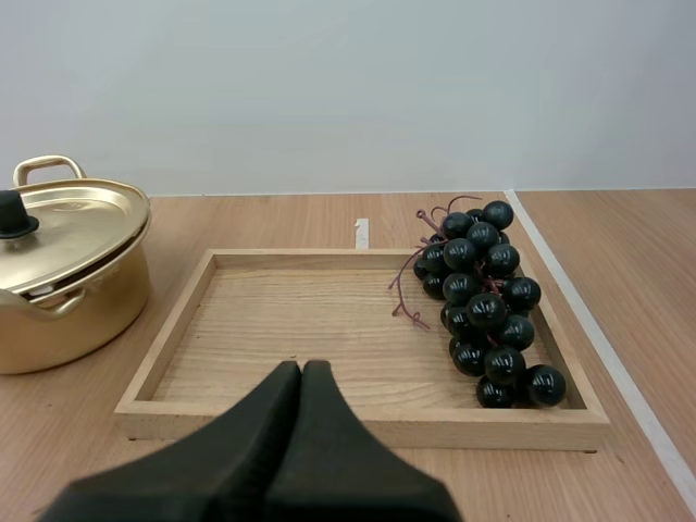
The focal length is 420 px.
Query: Can you estimate how far the wooden tray located at x=294, y=326 is from the grapes located at x=484, y=310?
Options: 3.5 centimetres | 6.9 centimetres | 26.1 centimetres | 13.4 centimetres
Result: 13.4 centimetres
Query: Estimate how far from the lens the surface at x=178, y=295 is.
Options: 34.5 centimetres | 141.0 centimetres | 69.8 centimetres | 17.1 centimetres
Result: 34.5 centimetres
Query: Give me the range from the camera to the grapes located at x=484, y=310.
Options: 10.8 centimetres | 48.5 centimetres | 22.9 centimetres
Result: 22.9 centimetres
